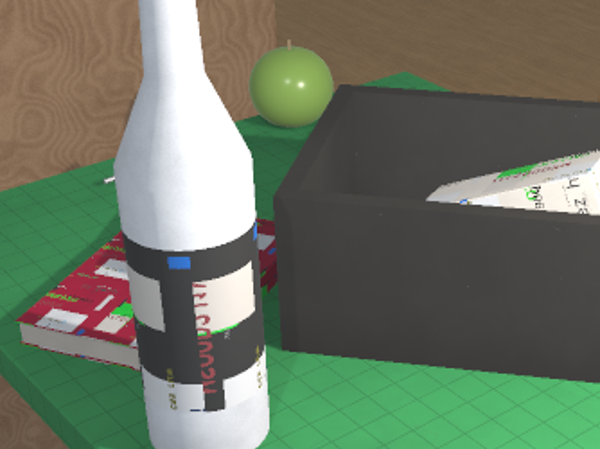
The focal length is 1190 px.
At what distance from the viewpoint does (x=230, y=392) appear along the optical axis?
2.318 feet

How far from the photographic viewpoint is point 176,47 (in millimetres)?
626

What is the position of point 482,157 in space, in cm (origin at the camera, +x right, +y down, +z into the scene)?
(14.3, -5.3, 92.9)

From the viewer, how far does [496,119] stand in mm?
911

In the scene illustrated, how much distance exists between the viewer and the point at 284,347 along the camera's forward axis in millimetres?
830

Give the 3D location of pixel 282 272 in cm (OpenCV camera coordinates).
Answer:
(-1.1, 3.2, 80.1)

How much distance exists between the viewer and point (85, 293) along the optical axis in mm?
873

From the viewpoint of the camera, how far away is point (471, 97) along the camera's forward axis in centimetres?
91.3

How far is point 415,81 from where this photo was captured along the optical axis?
1269 millimetres

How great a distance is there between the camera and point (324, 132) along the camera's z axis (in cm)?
86.4

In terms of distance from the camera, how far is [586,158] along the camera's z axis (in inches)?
31.78

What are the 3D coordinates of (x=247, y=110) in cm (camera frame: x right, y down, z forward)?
(-6.6, -14.5, 153.3)
